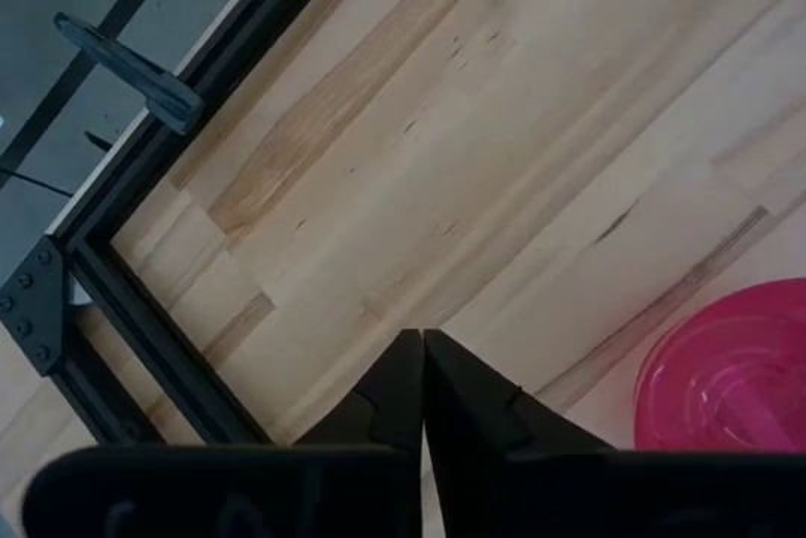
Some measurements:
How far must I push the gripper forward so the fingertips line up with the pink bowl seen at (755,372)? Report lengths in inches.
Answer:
roughly 3.5 in
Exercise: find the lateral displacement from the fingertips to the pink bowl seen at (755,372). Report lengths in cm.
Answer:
right 15.5 cm
